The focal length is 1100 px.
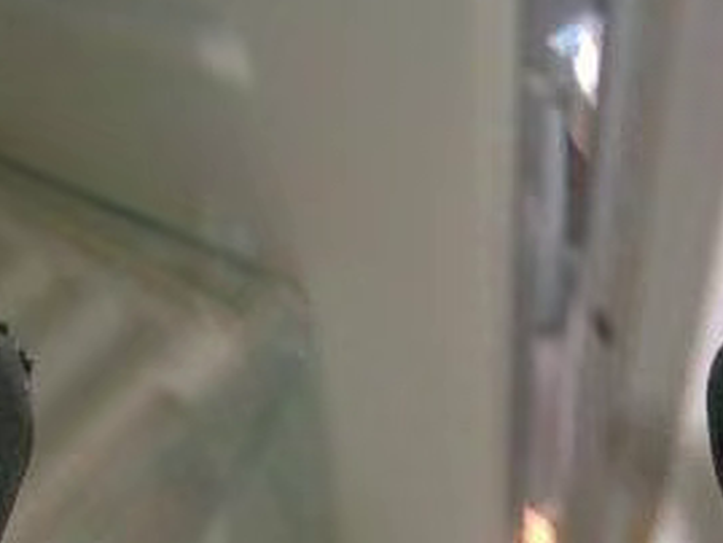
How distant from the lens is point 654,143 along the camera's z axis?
0.904 ft

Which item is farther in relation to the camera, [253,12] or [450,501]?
[450,501]

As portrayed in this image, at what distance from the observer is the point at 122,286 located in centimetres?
36.6

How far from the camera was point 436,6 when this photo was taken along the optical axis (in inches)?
11.00

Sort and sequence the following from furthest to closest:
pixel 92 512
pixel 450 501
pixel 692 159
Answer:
pixel 450 501 → pixel 92 512 → pixel 692 159

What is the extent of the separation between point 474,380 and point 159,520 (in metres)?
0.122

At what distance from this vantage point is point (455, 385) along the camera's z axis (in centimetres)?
39.0

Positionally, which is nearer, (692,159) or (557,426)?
(692,159)

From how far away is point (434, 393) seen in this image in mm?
400

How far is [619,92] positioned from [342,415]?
0.212 metres

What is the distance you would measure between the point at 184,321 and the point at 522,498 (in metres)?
0.154

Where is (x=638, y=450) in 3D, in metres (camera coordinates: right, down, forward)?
(0.093, 0.060, 0.364)

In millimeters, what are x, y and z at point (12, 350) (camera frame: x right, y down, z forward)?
(-32, 7, 98)

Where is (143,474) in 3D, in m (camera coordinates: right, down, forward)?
(-0.073, 0.069, 0.359)

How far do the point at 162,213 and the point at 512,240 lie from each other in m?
0.136

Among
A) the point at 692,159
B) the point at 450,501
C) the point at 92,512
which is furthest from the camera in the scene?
the point at 450,501

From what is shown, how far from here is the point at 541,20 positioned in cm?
26.8

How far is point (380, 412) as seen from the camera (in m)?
0.428

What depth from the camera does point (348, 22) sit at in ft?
0.979

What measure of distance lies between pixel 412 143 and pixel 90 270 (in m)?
0.127

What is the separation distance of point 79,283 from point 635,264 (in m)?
0.184

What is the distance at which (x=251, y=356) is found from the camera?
382mm

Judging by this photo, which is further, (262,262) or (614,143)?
(262,262)
